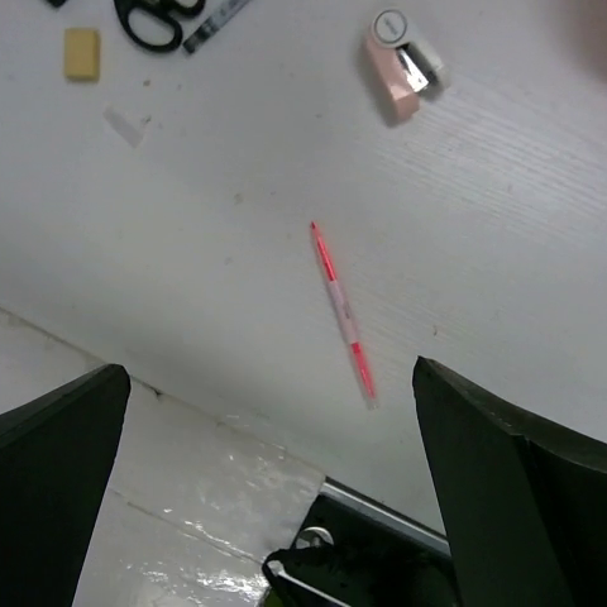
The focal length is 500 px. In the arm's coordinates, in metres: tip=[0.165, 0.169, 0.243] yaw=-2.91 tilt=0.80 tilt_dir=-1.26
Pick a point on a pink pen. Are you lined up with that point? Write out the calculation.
Pink pen: pixel (339, 297)
Where the gripper would land if lowered vertically: (305, 309)
Error right in the image ≈ 0.025 m
Error up in the image ≈ 0.010 m
Image right, in the arm's axes = (cos(yaw), sin(yaw)) = (cos(-2.91), sin(-2.91)) = (-0.973, -0.230)
Image up, in the arm's axes = (-sin(yaw), cos(yaw)) = (0.230, -0.973)
Move = error right · image right + error up · image up = 0.025 · (-0.973, -0.230) + 0.010 · (0.230, -0.973) = (-0.022, -0.015) m
Target = tip + move = (0.165, 0.169) + (-0.022, -0.015) = (0.143, 0.154) m
Length of the move = √((-0.022)² + (-0.015)²) = 0.027 m
Lined up (within 0.02 m)? 0.027 ≥ 0.02, so no
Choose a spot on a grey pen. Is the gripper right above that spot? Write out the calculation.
Grey pen: pixel (196, 43)
Where the gripper would land if lowered vertically: (305, 309)
Error right in the image ≈ -0.076 m
Error up in the image ≈ 0.193 m
Image right, in the arm's axes = (cos(yaw), sin(yaw)) = (cos(-2.91), sin(-2.91)) = (-0.973, -0.230)
Image up, in the arm's axes = (-sin(yaw), cos(yaw)) = (0.230, -0.973)
Move = error right · image right + error up · image up = -0.076 · (-0.973, -0.230) + 0.193 · (0.230, -0.973) = (0.118, -0.170) m
Target = tip + move = (0.165, 0.169) + (0.118, -0.170) = (0.283, -0.001) m
Length of the move = √(0.118² + (-0.170)²) = 0.207 m
Lined up (within 0.02 m)? 0.207 ≥ 0.02, so no
